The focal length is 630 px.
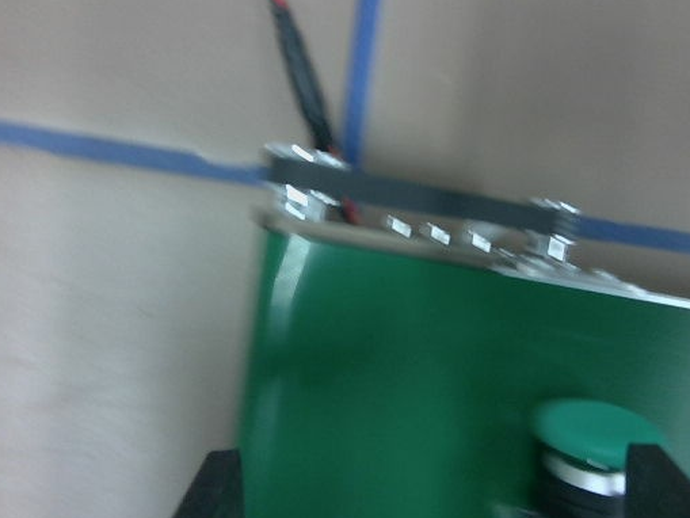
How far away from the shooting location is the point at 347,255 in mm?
224

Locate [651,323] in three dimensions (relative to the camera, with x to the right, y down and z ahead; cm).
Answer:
(11.6, 2.4, 23.2)

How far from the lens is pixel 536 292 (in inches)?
8.97

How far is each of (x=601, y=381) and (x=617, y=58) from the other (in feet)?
0.488

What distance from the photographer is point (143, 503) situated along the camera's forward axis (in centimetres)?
28.1

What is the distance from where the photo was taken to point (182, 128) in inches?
10.37

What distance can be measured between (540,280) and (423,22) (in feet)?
0.405

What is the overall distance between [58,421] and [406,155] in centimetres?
18.5

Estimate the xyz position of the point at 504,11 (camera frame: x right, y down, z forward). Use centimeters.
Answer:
(7.1, -11.0, 27.1)

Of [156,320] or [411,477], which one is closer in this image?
[411,477]

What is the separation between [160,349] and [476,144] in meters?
0.164

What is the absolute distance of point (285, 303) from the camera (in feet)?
0.734

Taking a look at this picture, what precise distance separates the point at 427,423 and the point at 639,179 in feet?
0.511

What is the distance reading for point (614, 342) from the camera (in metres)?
0.231

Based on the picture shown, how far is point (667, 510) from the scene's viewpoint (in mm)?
122

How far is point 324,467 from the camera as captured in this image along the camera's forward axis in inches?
9.08

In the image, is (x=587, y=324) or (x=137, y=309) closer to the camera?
(x=587, y=324)

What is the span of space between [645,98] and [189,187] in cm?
21.1

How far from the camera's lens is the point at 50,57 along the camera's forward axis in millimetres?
255

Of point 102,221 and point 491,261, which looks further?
point 102,221

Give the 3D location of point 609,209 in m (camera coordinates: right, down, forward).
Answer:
(0.124, -0.023, 0.288)
